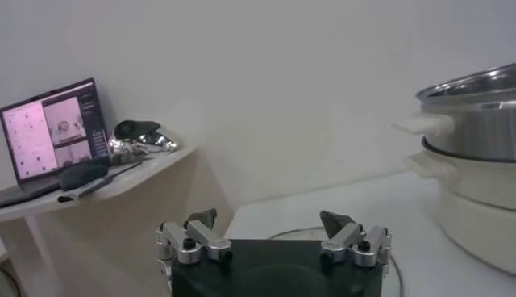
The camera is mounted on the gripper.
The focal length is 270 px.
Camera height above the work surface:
27.3 cm
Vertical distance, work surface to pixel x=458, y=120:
19.1 cm
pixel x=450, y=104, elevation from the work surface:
20.9 cm
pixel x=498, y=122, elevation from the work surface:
18.7 cm
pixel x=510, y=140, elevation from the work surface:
16.9 cm
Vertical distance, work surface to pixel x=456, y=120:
19.1 cm
